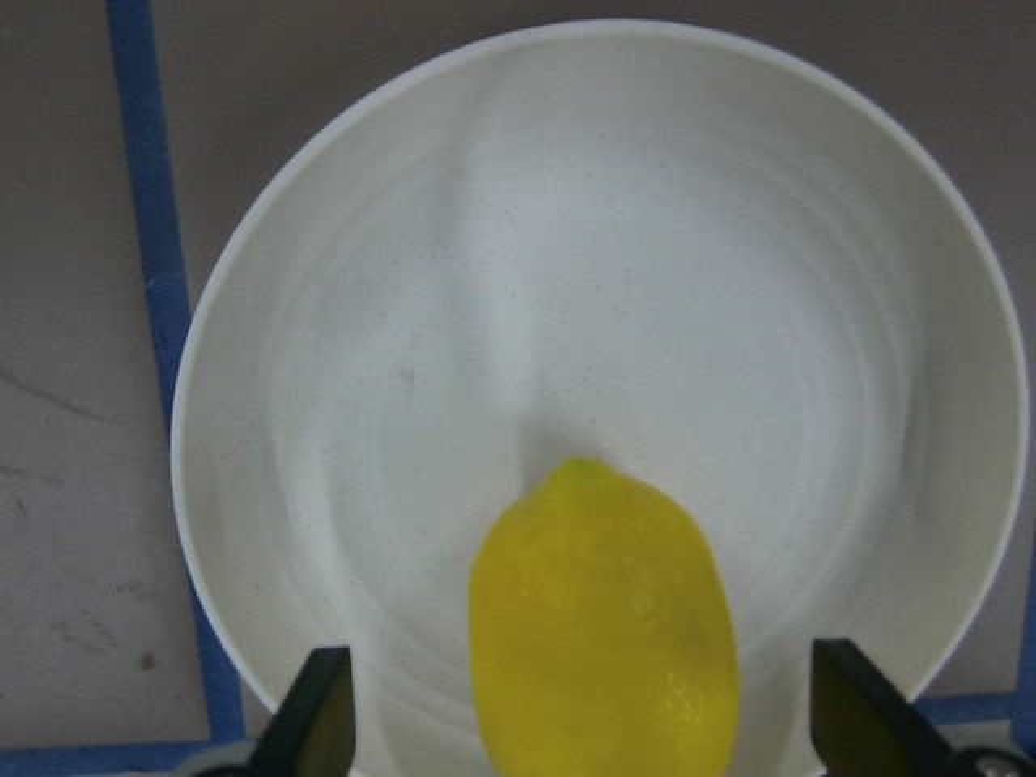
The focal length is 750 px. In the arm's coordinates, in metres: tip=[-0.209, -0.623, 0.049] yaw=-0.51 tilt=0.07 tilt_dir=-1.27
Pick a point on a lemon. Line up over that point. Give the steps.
Lemon: pixel (606, 656)
Where the gripper would land: (576, 659)
Error right in the image ≈ 0.005 m
Error up in the image ≈ 0.008 m
Image right, in the arm's axes = (cos(yaw), sin(yaw)) = (cos(-0.51), sin(-0.51)) = (0.873, -0.488)
Image up, in the arm's axes = (-sin(yaw), cos(yaw)) = (0.488, 0.873)
Move = error right × image right + error up × image up = 0.005 × (0.873, -0.488) + 0.008 × (0.488, 0.873) = (0.008, 0.005) m
Target = tip + move = (-0.209, -0.623) + (0.008, 0.005) = (-0.201, -0.618) m
Length of the move = √(0.008² + 0.005²) = 0.009 m
Lined up before the move (within 0.02 m)? 0.009 < 0.02, so yes
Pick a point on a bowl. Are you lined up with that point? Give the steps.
Bowl: pixel (641, 246)
Where the gripper would land: (576, 659)
Error right in the image ≈ 0.022 m
Error up in the image ≈ 0.088 m
Image right, in the arm's axes = (cos(yaw), sin(yaw)) = (cos(-0.51), sin(-0.51)) = (0.873, -0.488)
Image up, in the arm's axes = (-sin(yaw), cos(yaw)) = (0.488, 0.873)
Move = error right × image right + error up × image up = 0.022 × (0.873, -0.488) + 0.088 × (0.488, 0.873) = (0.062, 0.066) m
Target = tip + move = (-0.209, -0.623) + (0.062, 0.066) = (-0.147, -0.557) m
Length of the move = √(0.062² + 0.066²) = 0.091 m
Lined up (within 0.02 m)? 0.091 ≥ 0.02, so no
